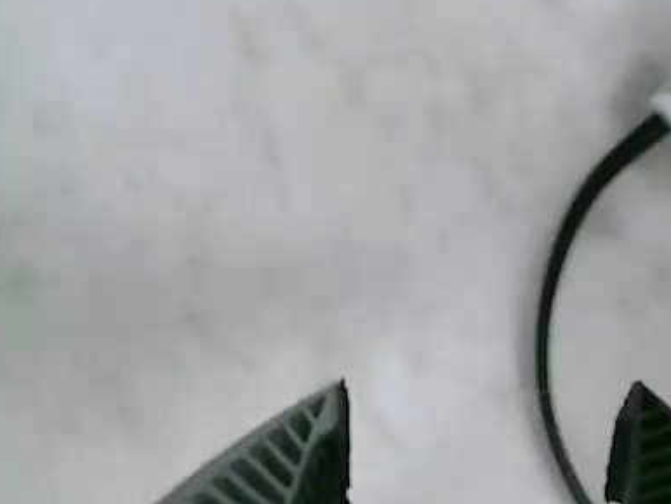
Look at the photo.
viewer distance to the spot at pixel column 383, row 136: 15.9 cm
depth reading for the spot at pixel column 312, row 360: 16.9 cm
measured depth of the spot at pixel column 322, row 205: 16.3 cm
the spot at pixel column 524, row 54 ↔ the spot at pixel column 312, row 360 distance: 7.6 cm
depth to the spot at pixel column 223, row 320: 16.9 cm
the spot at pixel column 346, row 417 z-depth: 12.3 cm
viewer distance to the spot at pixel column 47, row 397: 17.7 cm
Euclidean the spot at pixel column 346, row 417–the spot at pixel column 47, row 397: 8.4 cm
